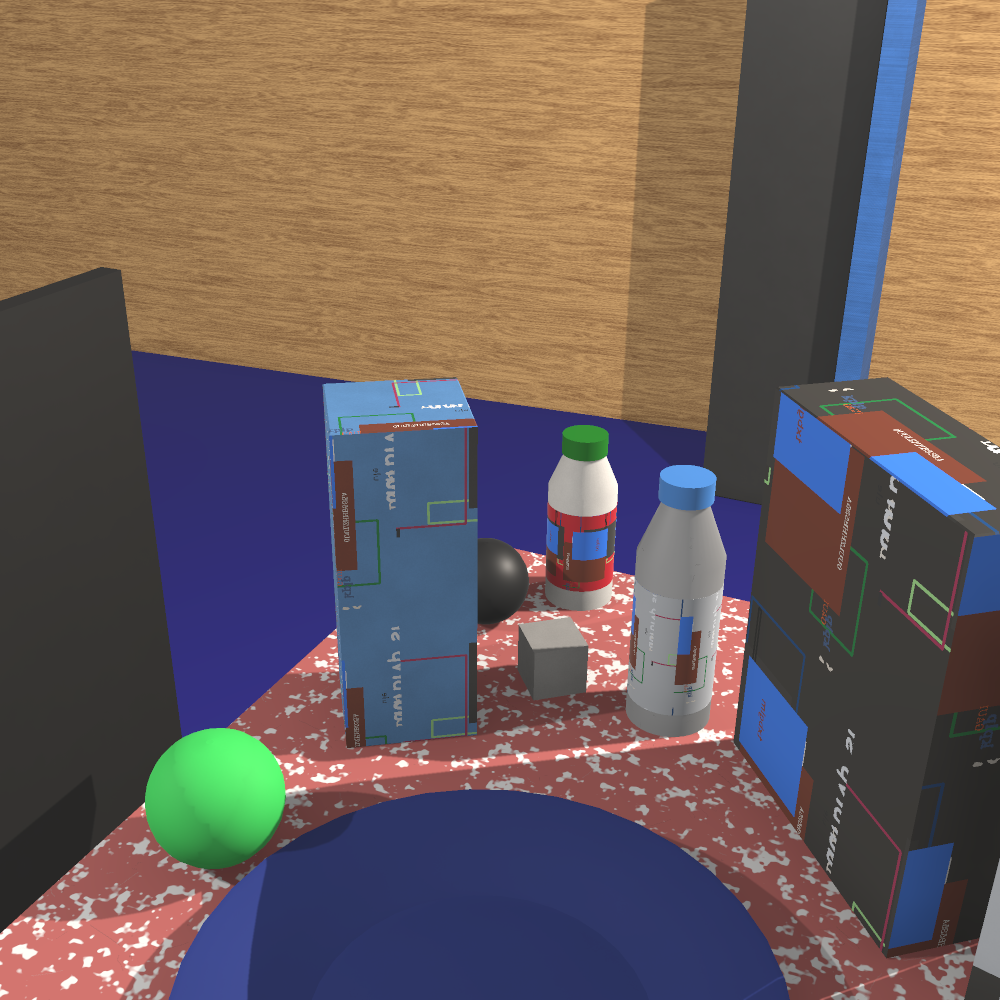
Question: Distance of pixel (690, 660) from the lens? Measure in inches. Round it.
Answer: 26 inches.

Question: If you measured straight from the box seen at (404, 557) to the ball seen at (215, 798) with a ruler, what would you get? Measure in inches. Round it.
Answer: 6 inches.

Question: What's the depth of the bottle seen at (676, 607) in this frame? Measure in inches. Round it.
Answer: 25 inches.

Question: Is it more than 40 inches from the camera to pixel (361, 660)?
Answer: No.

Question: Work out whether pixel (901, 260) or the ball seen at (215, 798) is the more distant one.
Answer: Pixel (901, 260).

